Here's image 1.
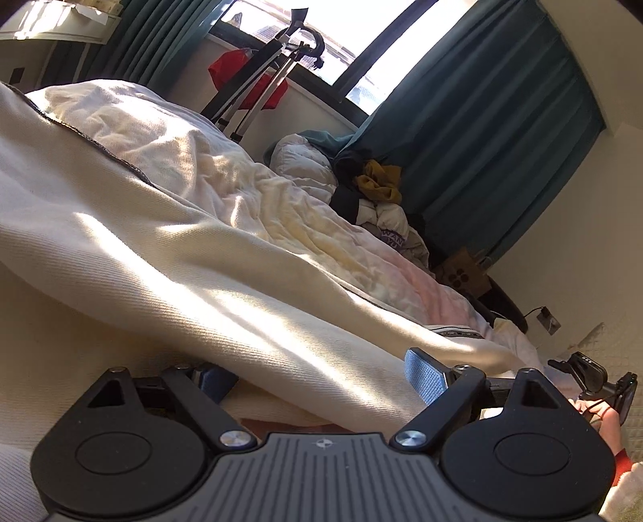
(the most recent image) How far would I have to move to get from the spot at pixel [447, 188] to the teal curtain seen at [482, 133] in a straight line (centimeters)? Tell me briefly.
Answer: About 43 cm, straight-line.
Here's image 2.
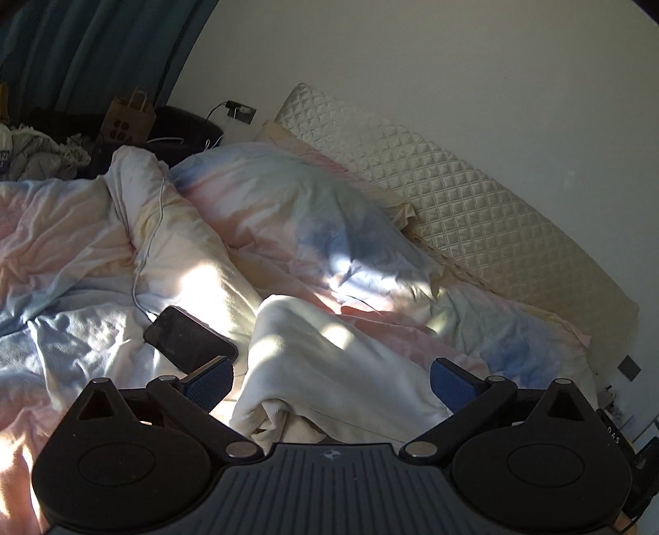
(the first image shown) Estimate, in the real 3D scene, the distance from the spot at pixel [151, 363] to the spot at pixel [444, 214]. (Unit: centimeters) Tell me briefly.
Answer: approx 187 cm
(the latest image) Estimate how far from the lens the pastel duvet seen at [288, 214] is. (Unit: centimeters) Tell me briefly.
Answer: About 68 cm.
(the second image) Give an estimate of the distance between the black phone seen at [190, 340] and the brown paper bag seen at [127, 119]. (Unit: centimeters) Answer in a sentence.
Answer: I'd say 144 cm.
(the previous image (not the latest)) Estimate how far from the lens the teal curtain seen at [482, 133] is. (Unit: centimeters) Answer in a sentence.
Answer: Its depth is about 144 cm.
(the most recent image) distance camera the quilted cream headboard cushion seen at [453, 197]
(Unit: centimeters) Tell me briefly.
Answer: About 104 cm.
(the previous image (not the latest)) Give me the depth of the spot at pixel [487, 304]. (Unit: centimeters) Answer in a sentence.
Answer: It's 163 cm away.
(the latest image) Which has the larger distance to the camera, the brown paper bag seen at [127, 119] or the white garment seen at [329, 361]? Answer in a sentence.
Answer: The brown paper bag lies farther out.
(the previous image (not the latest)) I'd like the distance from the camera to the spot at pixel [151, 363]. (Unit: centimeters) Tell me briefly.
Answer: Depth: 11 cm.
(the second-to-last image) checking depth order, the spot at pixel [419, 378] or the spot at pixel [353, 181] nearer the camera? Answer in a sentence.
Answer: It looks like the spot at pixel [419, 378] is nearer.
